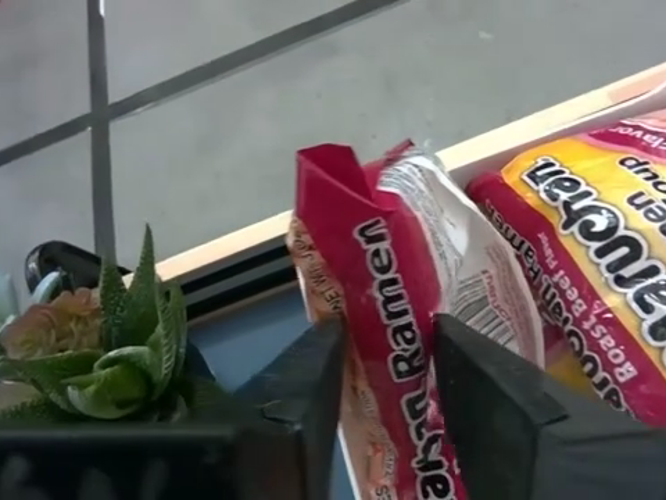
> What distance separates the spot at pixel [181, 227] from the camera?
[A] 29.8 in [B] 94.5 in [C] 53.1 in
C
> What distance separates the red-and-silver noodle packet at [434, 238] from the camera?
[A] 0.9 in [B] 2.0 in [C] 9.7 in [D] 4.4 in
D
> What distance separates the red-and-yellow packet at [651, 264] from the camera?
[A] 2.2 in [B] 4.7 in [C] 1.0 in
B
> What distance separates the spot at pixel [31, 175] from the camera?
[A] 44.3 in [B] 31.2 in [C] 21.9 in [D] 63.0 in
D
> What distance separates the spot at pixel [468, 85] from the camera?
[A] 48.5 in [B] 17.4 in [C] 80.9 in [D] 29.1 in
A
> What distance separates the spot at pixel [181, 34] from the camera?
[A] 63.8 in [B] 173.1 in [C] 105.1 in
A
